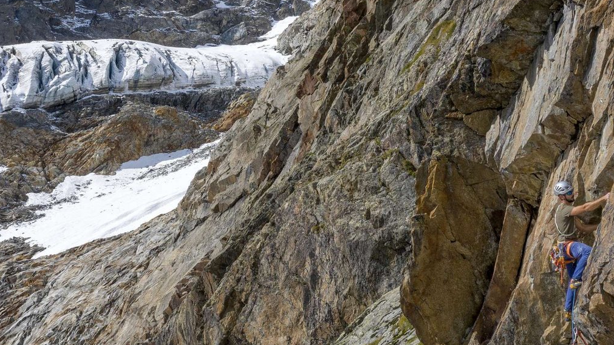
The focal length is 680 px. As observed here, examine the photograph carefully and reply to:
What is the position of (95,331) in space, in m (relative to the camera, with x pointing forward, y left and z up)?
(26.08, 8.19, -6.18)

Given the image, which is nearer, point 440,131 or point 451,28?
point 440,131

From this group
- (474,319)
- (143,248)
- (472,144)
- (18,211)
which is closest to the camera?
(474,319)

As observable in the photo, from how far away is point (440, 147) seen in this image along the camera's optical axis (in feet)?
43.3

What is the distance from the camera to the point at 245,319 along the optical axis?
16.3 m

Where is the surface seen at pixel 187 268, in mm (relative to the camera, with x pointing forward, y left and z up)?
(23610, 4169, -3352)

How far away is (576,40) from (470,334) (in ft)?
14.9

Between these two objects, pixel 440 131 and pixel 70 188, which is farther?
pixel 70 188

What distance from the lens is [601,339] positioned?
7.85 m

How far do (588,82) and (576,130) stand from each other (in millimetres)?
751

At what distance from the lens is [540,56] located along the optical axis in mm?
11039

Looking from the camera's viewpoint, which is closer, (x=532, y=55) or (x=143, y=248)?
(x=532, y=55)

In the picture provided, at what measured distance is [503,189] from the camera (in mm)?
11203

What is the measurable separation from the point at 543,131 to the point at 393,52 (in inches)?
411

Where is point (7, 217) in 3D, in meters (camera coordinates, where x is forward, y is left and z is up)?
(52.55, 23.47, -3.57)

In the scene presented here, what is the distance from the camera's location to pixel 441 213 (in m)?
11.0

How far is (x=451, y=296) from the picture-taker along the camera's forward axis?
35.0 feet

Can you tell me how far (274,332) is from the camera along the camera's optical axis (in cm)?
1552

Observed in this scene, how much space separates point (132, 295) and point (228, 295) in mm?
10537

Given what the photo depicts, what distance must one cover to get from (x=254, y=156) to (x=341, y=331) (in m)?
12.0

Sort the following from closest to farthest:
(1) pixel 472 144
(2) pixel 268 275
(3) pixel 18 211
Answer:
(1) pixel 472 144 → (2) pixel 268 275 → (3) pixel 18 211

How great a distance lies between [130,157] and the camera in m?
68.2

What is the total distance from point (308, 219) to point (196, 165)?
43.0 m
